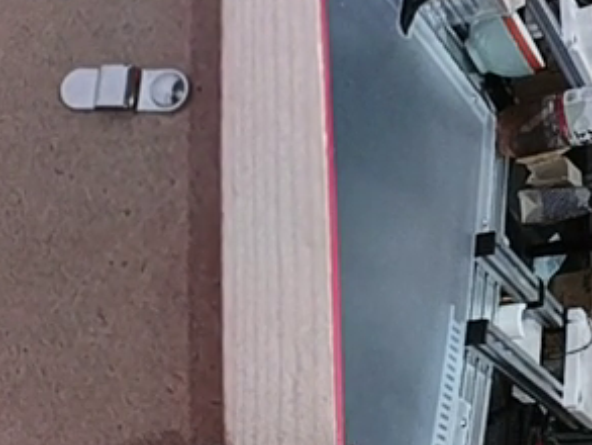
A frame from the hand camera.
**Depth to point (130, 292), please. I need it in inches.**
~4.4 inches.

**Camera distance of point (174, 441)? I need it in inches.**
~4.2 inches.

**Is point (449, 136) in excess of 20 inches from the lens? (Y/N)**
Y.

